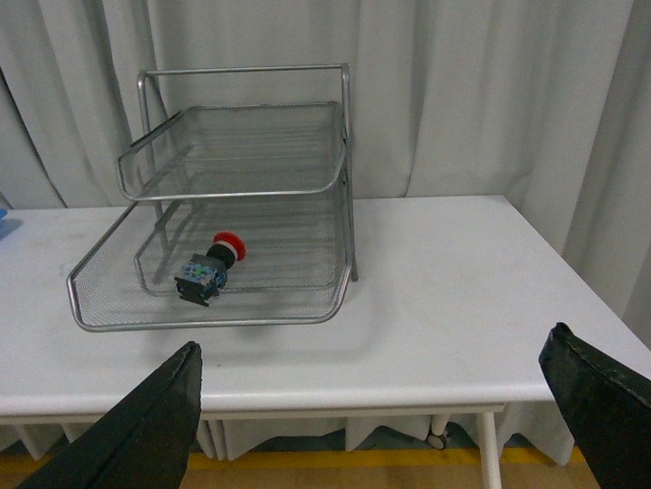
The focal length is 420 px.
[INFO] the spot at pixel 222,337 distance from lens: 47.0 centimeters
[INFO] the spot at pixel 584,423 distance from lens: 8.6 centimeters
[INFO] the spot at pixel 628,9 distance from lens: 55.7 centimeters
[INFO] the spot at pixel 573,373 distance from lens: 8.8 centimeters
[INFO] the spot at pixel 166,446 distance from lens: 8.0 centimeters
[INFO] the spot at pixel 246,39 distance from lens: 61.6 centimeters
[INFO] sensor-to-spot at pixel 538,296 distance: 52.3 centimeters
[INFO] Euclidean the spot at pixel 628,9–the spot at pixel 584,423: 68.1 centimeters
